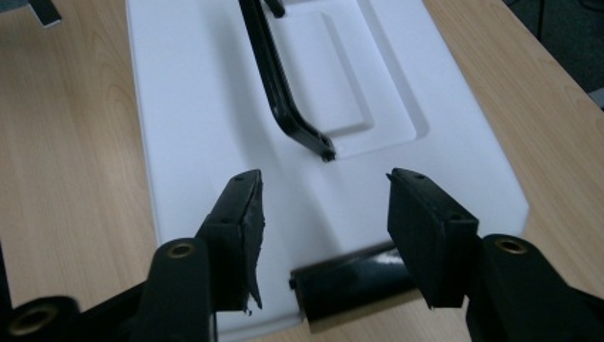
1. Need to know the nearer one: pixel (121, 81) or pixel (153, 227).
pixel (153, 227)
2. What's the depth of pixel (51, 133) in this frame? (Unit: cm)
30.8
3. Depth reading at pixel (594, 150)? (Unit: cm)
32.1
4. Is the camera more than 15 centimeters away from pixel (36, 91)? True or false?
True
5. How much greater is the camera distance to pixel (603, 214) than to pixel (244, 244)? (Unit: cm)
22.5
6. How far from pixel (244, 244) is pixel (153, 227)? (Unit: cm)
24.2
